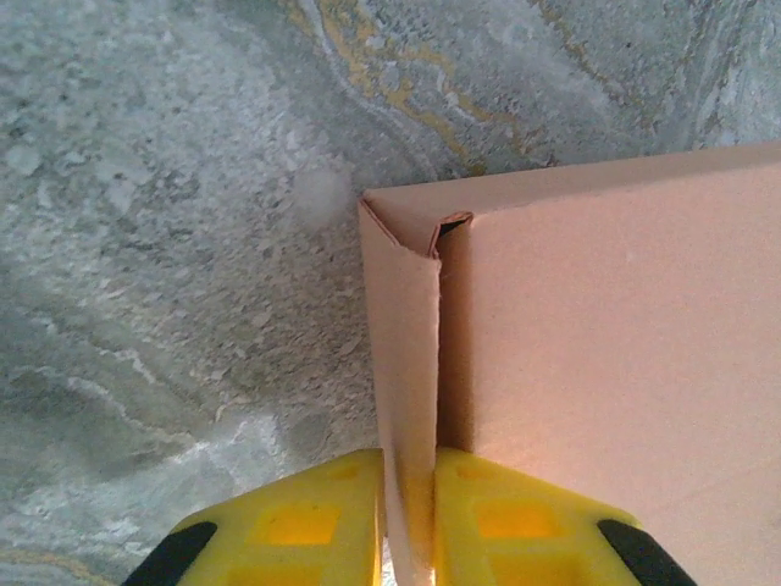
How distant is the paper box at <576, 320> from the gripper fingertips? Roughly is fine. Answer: approx 4 cm
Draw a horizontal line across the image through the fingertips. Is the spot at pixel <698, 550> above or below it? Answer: below
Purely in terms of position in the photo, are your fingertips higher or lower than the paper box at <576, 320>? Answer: lower
